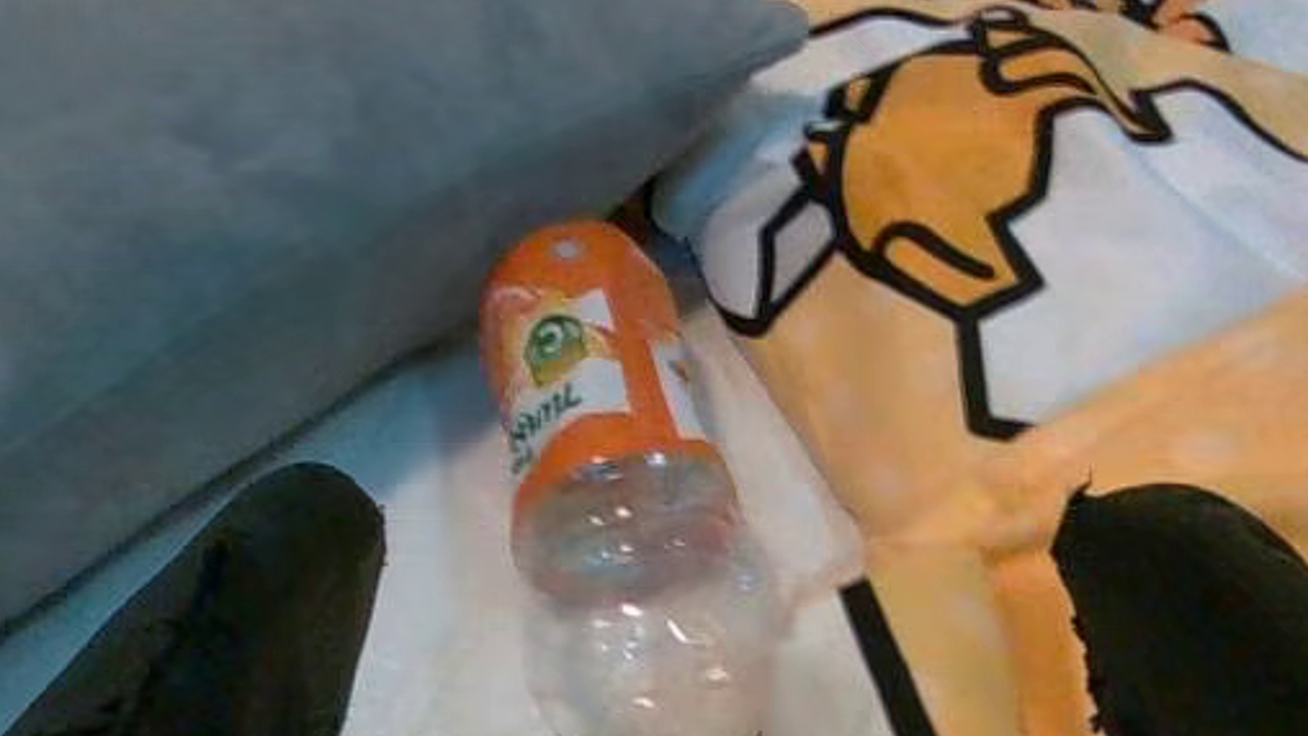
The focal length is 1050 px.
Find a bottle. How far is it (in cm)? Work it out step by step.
Pixel: (634, 552)
Opposite edges: (531, 589), (761, 558)
Apparent size = sqrt((761 - 531)**2 + (589 - 558)**2) = 232 px
True size ~ 5.6 cm
Distance = focal length * true size / apparent size = 1050 * 5.6 / 232 = 25.3 cm
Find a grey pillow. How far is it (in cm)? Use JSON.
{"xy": [199, 109], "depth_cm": 23.1}
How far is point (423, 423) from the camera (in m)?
0.313
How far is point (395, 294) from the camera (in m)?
0.279
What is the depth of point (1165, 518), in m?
0.087
